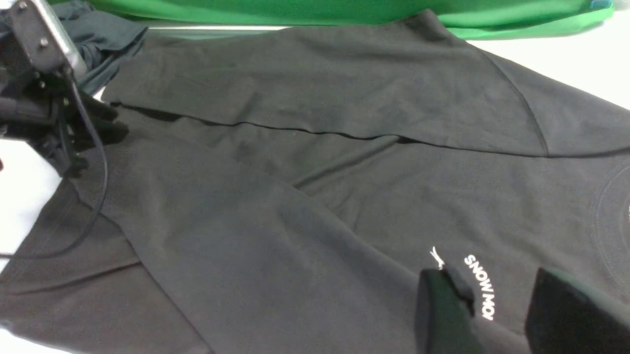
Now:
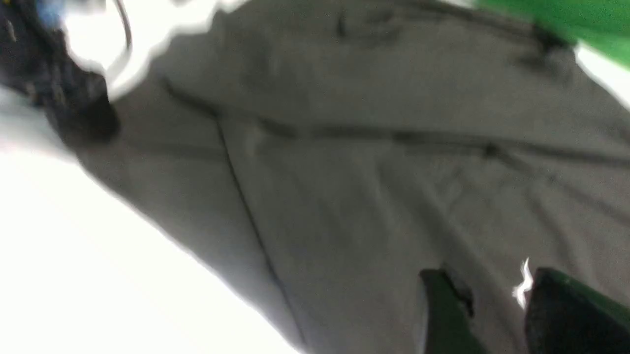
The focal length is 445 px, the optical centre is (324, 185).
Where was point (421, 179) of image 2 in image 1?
[321, 211]
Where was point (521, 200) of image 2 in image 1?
[413, 193]
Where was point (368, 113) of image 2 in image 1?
[257, 171]
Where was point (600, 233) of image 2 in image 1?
[488, 194]
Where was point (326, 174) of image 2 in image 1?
[236, 242]
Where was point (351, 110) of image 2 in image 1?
[241, 175]
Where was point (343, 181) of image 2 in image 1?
[253, 242]
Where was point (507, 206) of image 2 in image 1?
[402, 203]
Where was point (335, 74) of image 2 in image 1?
[217, 149]
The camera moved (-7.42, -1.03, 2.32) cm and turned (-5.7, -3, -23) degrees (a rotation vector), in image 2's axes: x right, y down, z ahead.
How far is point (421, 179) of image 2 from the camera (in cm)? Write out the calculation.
Same point in image 1: (321, 211)
Lens distortion: small
Without the rotation = (321, 211) rotated by (5.7, 3, 23) degrees = (343, 169)
Shift in x = 343 − 421 = -78 px
Pixels from centre = 343 − 324 = 19 px
Depth = (focal length × move right − pixels from centre × move ahead) ÷ shift = (445 × (-7.42) − 19 × 2.32) ÷ (-78) = (-3301.9 − 44.08) ÷ (-78) = -3345.98 ÷ (-78) = 42.9 cm
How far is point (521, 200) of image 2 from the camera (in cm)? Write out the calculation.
Same point in image 1: (413, 193)
Lens distortion: small
Without the rotation = (413, 193) rotated by (5.7, 3, 23) degrees = (435, 189)
Shift in x = 435 − 521 = -86 px
Pixels from centre = 435 − 324 = 111 px
Depth = (focal length × move right − pixels from centre × move ahead) ÷ shift = (445 × (-7.42) − 111 × 2.32) ÷ (-86) = (-3301.9 − 257.52) ÷ (-86) = -3559.42 ÷ (-86) = 41.4 cm
